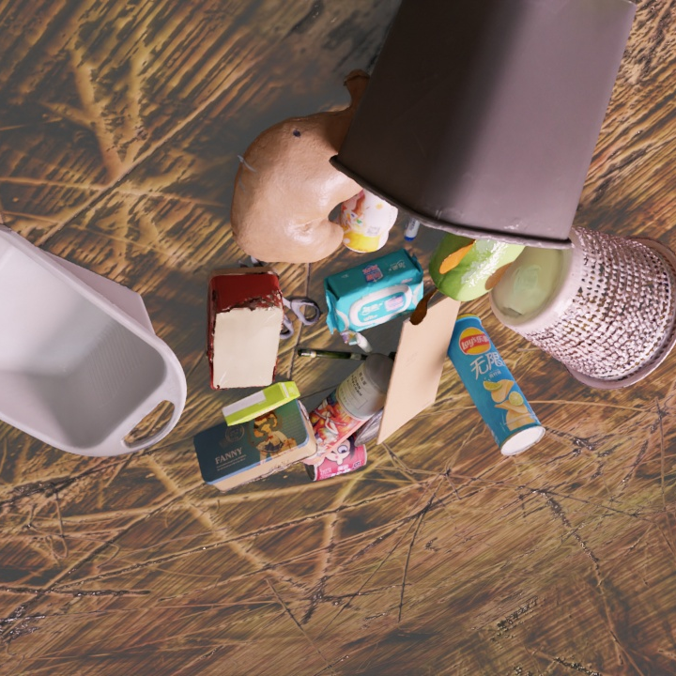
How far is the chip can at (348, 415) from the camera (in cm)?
129.8
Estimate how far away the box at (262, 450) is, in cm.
127.3
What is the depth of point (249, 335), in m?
1.005
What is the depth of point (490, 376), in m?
1.221
